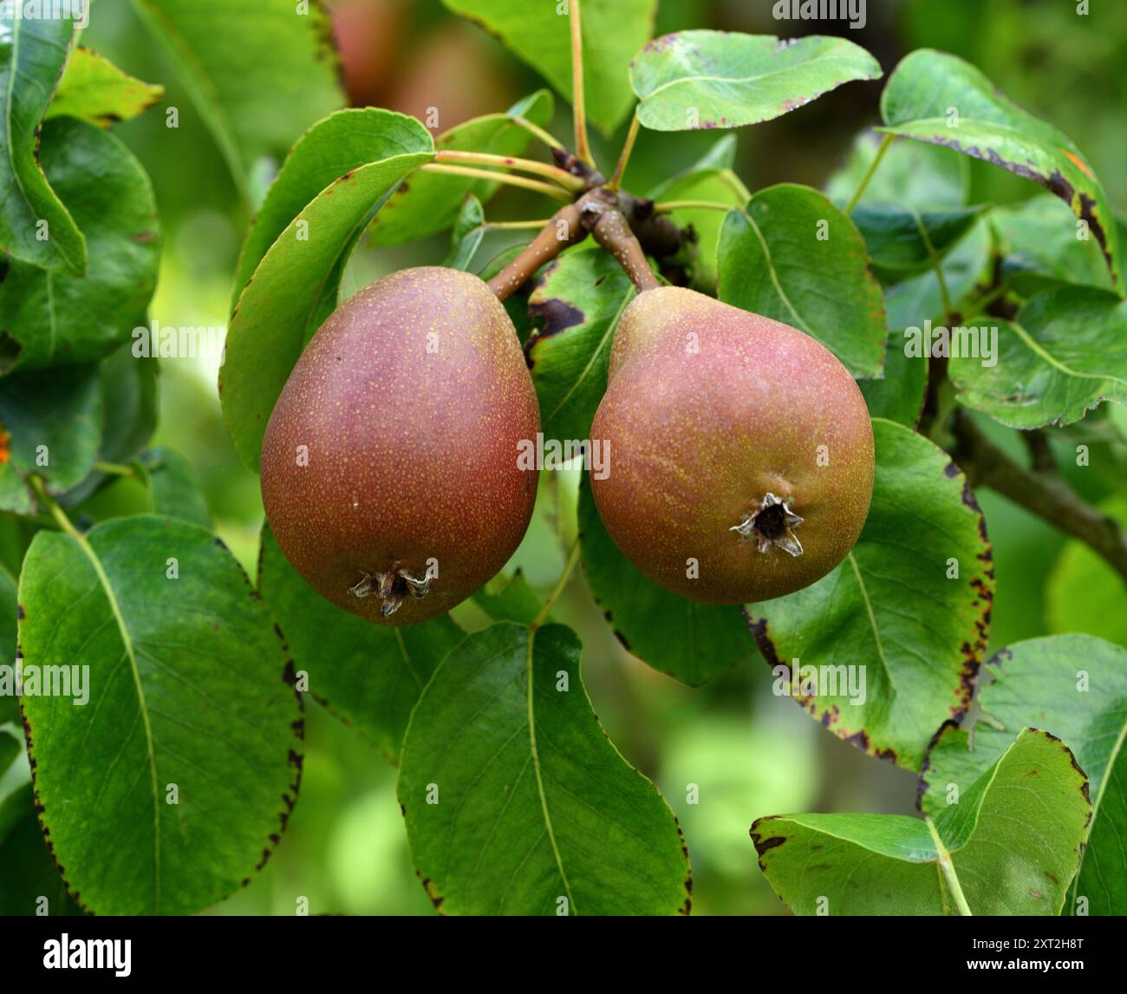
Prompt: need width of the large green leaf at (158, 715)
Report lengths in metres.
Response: I'd say 0.063 metres.

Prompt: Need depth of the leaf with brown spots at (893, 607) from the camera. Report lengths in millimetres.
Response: 416 millimetres.

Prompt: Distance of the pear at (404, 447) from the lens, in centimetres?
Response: 36.4 centimetres or so.

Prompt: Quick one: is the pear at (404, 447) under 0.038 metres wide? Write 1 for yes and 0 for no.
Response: 0

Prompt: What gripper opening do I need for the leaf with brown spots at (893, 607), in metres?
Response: About 0.052 metres.

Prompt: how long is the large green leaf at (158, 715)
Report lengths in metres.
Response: I'd say 0.092 metres.

